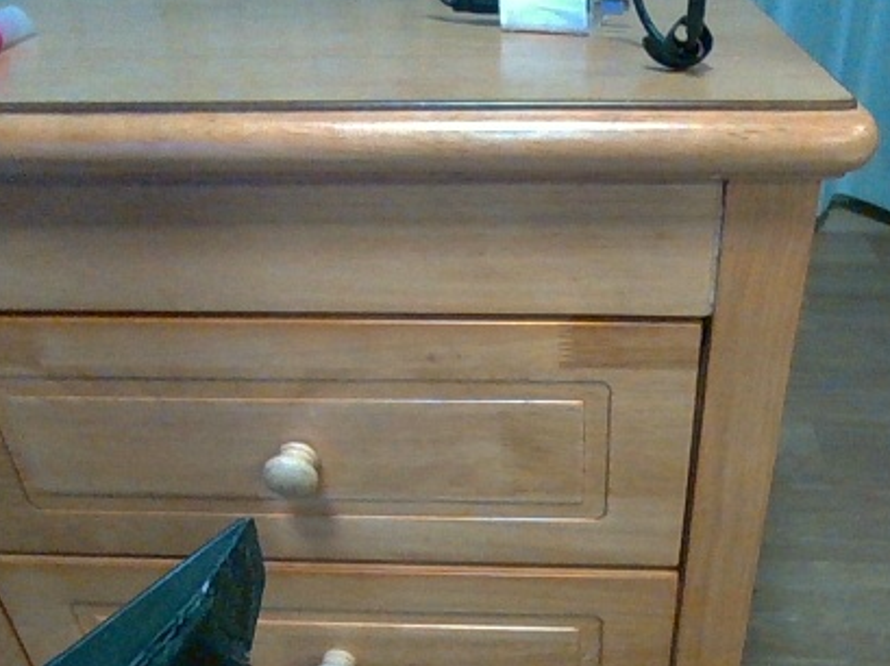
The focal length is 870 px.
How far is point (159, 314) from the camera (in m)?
0.388
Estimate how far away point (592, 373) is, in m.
0.388
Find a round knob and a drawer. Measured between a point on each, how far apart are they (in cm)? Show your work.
Round knob: at (292, 473), depth ≈ 40.6 cm
Drawer: at (527, 445), depth ≈ 41.1 cm
Difference across the image ≈ 11.1 cm
Depth difference = 41.1 − 40.6 = 0.5 cm
Total distance = √(difference across the image² + depth difference²) = √(11.1² + 0.5²) = 11.1 cm
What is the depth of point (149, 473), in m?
0.430
